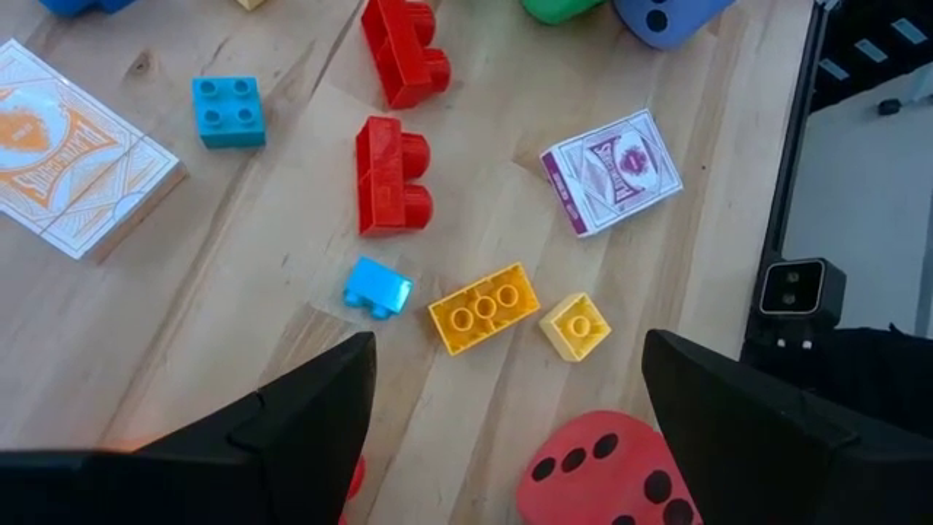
Which would be the incorrect pick if the instruction was 'take the one on the right in this view', the small orange card at pixel column 85, row 168 or the yellow block at pixel column 575, row 327?
the small orange card
If the picture were reflected across its vertical centre line, is the pink-red die at pixel column 601, row 479 then to the left or right of the small orange card at pixel column 85, row 168?
left
Going from the bottom of the image toward the top, which do you get to later: the pink-red die at pixel column 601, row 479 or the small orange card at pixel column 85, row 168?
the small orange card
